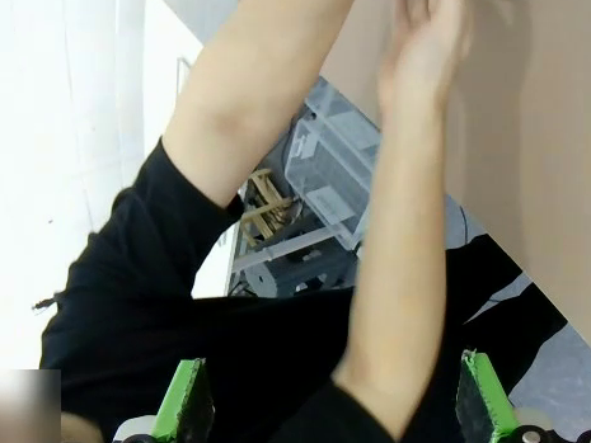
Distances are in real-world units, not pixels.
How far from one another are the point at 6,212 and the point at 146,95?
117.3cm

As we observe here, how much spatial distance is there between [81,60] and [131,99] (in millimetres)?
354

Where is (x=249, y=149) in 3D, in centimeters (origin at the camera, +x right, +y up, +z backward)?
(-3.8, 6.0, -37.9)

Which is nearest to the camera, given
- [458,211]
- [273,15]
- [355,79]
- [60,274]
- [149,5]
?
[273,15]

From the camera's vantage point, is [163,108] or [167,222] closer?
[167,222]

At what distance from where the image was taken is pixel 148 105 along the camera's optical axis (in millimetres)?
1390

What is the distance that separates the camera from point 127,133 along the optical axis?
84.77 inches

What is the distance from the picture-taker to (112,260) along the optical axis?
1.367ft

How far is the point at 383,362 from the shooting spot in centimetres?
39.5

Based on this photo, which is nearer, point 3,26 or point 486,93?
point 486,93

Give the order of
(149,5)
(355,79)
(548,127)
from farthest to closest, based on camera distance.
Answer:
(149,5) > (355,79) > (548,127)

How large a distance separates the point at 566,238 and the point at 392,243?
210 millimetres

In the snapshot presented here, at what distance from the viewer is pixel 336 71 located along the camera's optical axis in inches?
24.90

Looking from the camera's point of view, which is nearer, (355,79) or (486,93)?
(486,93)

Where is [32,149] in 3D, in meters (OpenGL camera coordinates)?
(-1.196, 0.335, -1.845)

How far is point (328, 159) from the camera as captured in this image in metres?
2.168

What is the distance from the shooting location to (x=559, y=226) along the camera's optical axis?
424 mm

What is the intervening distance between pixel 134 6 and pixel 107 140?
2.252 ft

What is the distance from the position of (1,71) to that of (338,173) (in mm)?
1554

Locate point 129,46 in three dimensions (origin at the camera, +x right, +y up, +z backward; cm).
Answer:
(-72.2, 75.7, -180.7)

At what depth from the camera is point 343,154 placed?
2034 millimetres

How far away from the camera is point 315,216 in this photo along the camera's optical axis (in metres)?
2.370

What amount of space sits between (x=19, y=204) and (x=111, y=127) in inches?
23.75
